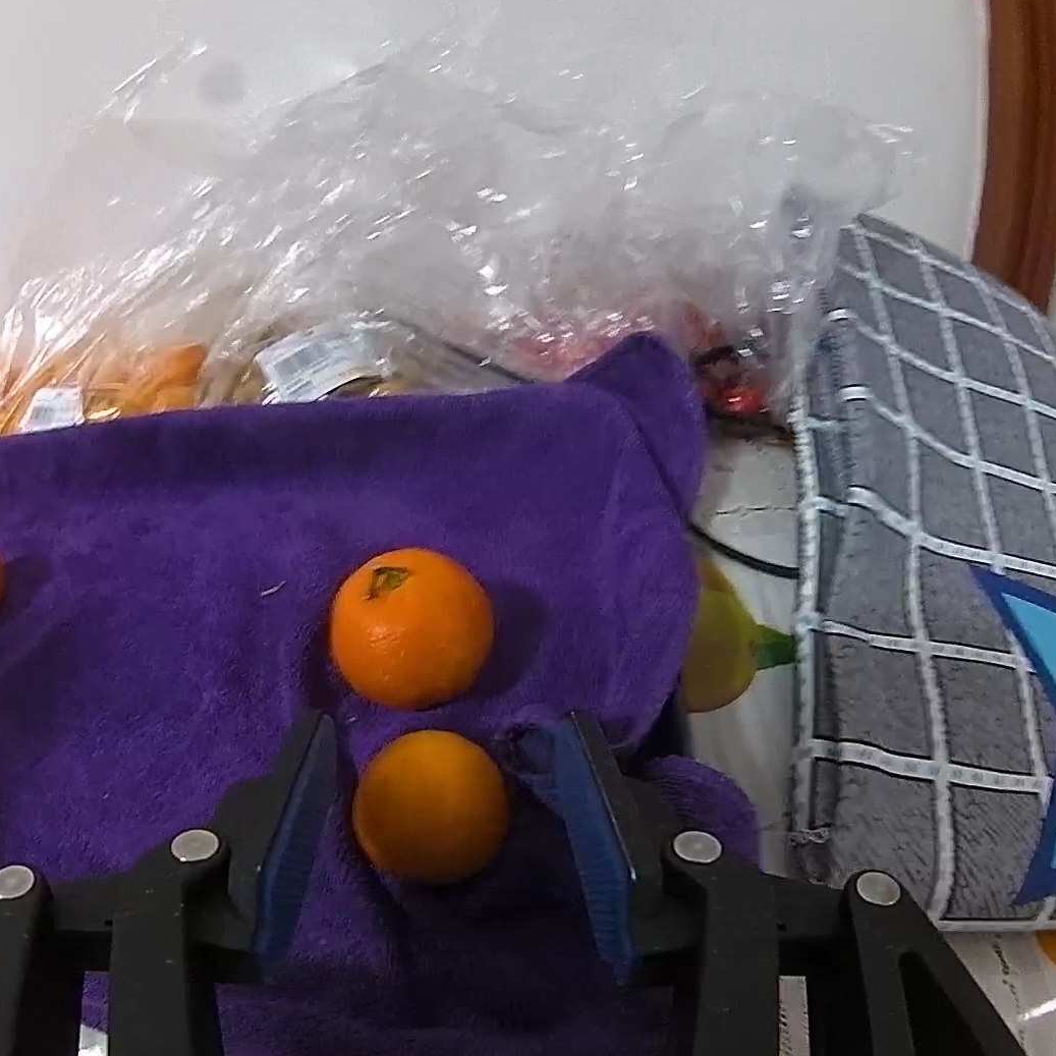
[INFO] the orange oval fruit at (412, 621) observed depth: 152 millimeters
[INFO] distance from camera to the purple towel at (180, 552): 227 millimeters
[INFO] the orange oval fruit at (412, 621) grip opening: 42 millimeters
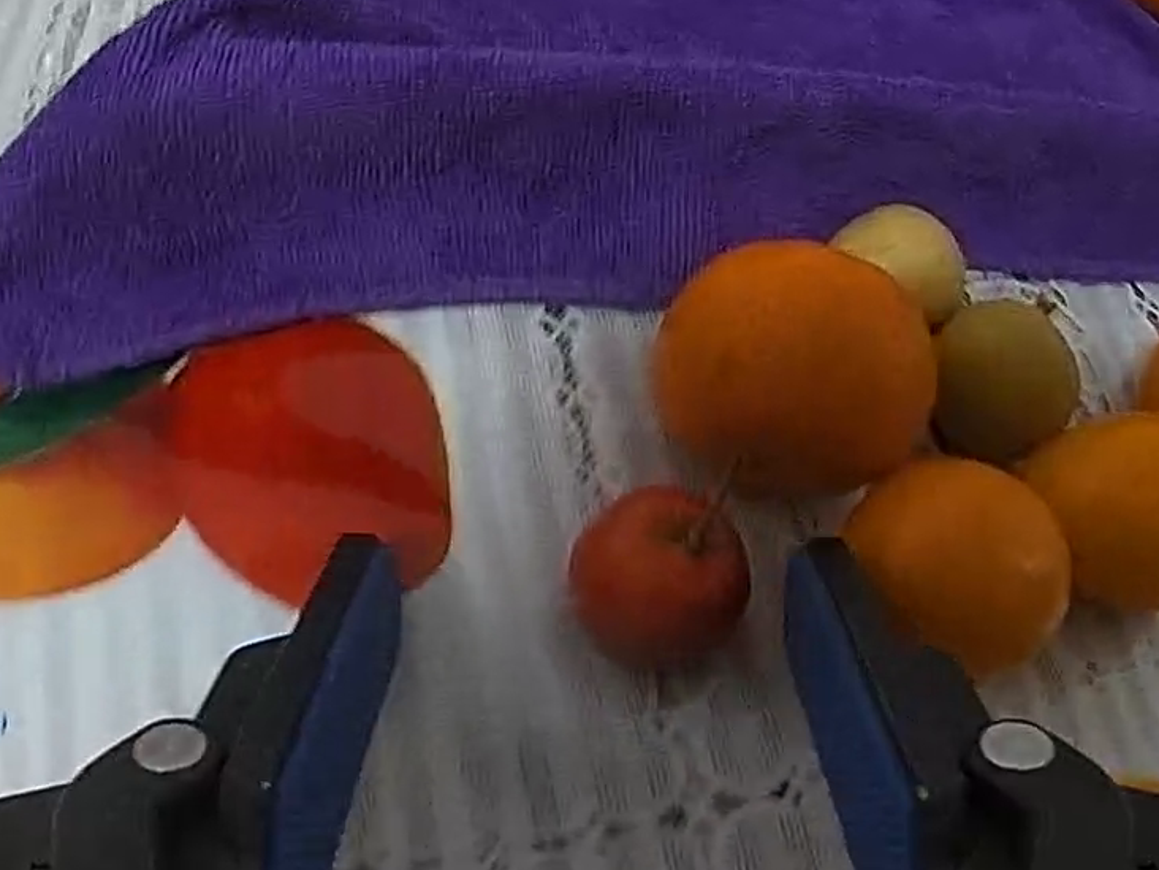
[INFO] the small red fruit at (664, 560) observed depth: 118 millimeters
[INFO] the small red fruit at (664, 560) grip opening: 23 millimeters
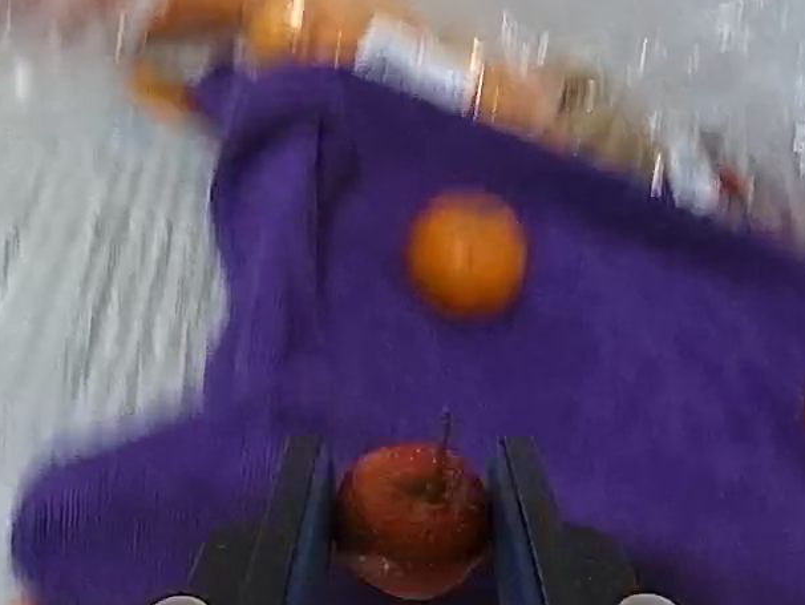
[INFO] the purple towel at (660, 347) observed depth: 329 millimeters
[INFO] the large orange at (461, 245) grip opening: 42 millimeters
